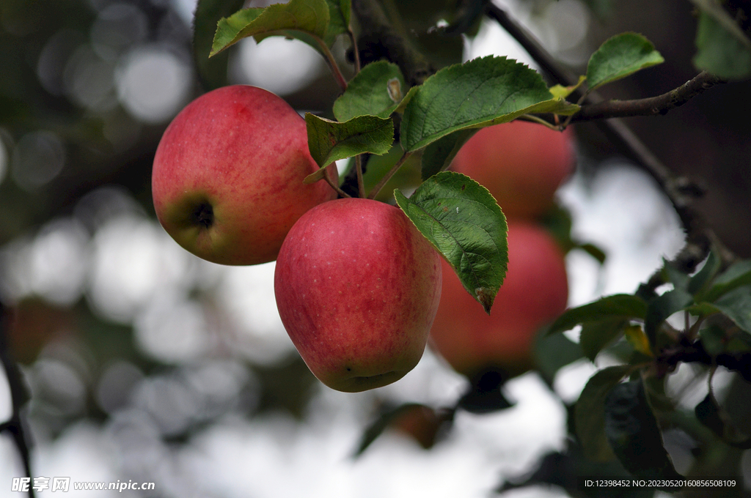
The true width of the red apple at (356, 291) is 7.3 centimetres.
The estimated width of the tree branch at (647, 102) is 0.7 centimetres.
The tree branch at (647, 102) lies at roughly 30.1 centimetres from the camera.
